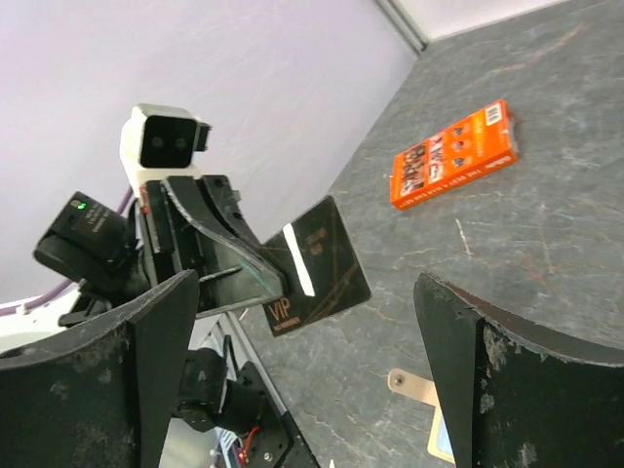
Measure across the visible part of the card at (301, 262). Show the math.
True span ≈ 5.4 cm
Edge pixels: (286, 224), (323, 317)
Span in pixels = √((323 − 286)² + (317 − 224)²) = 100 px
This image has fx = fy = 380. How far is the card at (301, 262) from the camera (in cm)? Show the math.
Depth = focal length × true span / span in pixels = 380 × 5.4 / 100 = 20.5 cm
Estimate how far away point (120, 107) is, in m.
0.661
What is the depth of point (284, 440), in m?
0.478
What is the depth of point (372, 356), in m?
0.459
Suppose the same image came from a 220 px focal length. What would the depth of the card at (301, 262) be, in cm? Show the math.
Depth = focal length × true span / span in pixels = 220 × 5.4 / 100 = 11.9 cm
